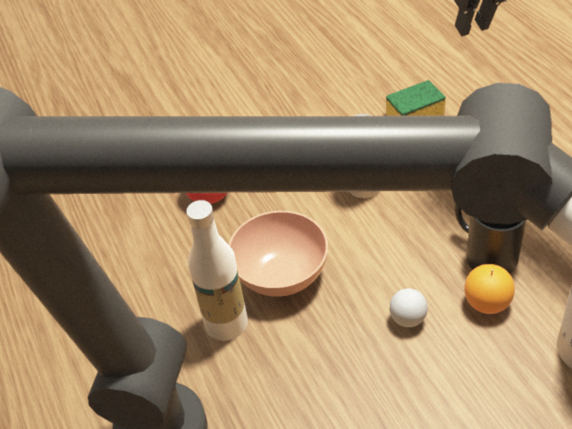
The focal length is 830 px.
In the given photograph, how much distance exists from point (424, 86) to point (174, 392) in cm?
70.6

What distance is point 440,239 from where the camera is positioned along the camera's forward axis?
122.4cm

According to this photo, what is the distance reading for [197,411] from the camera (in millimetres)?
1026

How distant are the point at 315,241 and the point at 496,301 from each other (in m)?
0.272

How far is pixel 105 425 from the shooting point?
106.3cm

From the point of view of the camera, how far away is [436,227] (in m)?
1.241

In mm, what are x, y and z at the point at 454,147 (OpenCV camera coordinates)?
(144, -57, 709)

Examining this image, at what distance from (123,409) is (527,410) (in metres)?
0.491

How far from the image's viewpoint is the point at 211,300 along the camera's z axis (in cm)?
106.9

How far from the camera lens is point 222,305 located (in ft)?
3.534

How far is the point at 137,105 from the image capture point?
149.8 centimetres

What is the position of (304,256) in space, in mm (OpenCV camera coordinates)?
(27, 61, 1214)

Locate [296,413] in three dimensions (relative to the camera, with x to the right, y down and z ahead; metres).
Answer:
(0.013, 0.252, 1.051)

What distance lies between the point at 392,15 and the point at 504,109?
0.946 m

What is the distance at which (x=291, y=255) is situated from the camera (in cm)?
122.2

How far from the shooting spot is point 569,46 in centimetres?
150.9

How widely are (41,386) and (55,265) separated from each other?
398 mm
